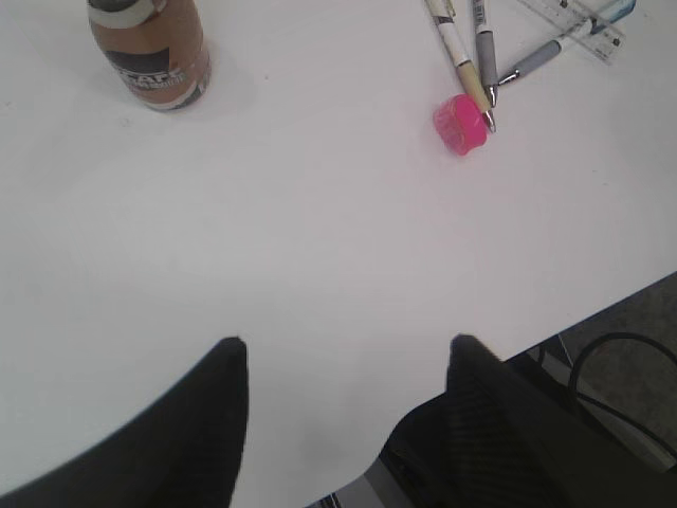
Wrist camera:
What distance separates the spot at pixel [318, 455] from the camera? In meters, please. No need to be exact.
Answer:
~0.36 meters
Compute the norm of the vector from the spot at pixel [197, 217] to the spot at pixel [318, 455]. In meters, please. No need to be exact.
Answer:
~0.18 meters
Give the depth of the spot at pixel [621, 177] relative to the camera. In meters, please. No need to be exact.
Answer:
~0.40 meters
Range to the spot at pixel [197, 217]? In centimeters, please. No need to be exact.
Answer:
~36 centimeters
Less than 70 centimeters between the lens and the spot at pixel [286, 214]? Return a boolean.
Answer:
True
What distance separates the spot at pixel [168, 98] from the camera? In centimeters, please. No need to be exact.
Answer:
~33 centimeters
